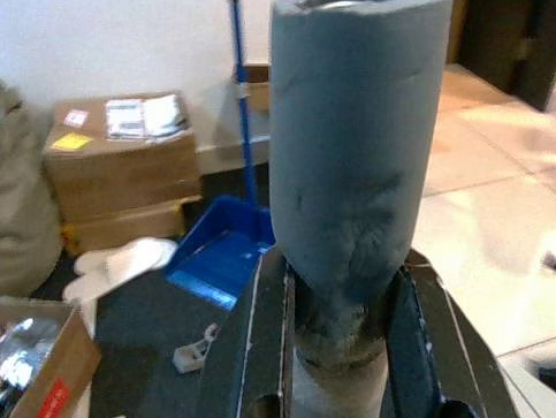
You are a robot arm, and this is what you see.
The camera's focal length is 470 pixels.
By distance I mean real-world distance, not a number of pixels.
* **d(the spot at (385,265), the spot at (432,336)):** 1.4 cm.
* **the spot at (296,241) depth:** 8.1 cm.
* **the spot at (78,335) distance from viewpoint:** 95.6 cm.
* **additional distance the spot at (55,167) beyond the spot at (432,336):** 108.8 cm.
